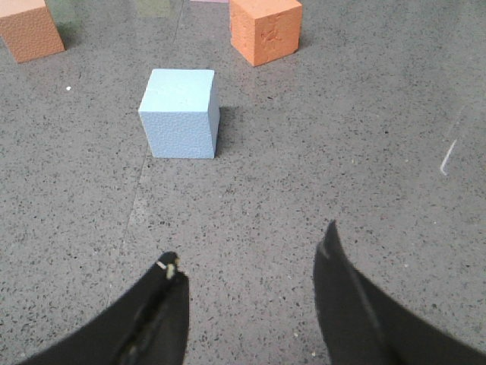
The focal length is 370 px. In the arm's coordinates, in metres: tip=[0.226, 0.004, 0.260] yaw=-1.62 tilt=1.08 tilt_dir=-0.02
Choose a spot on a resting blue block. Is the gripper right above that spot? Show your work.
Resting blue block: at (179, 106)
Going straight down, the gripper lands: below the image
Offset right in the image: about -0.063 m
Offset up in the image: about 0.200 m
Image right, in the arm's axes = (cos(yaw), sin(yaw)) = (cos(-1.62), sin(-1.62)) = (-0.049, -0.999)
Image up, in the arm's axes = (-sin(yaw), cos(yaw)) = (0.999, -0.049)
Move = offset right * image right + offset up * image up = -0.063 * (-0.049, -0.999) + 0.200 * (0.999, -0.049) = (0.203, 0.053) m
New position = tip + move = (0.226, 0.004) + (0.203, 0.053) = (0.429, 0.057) m
Distance to move = sqrt(0.203^2 + 0.053^2) = 0.210 m
Lined up (within 0.02 m)? 0.210 >= 0.02, so no
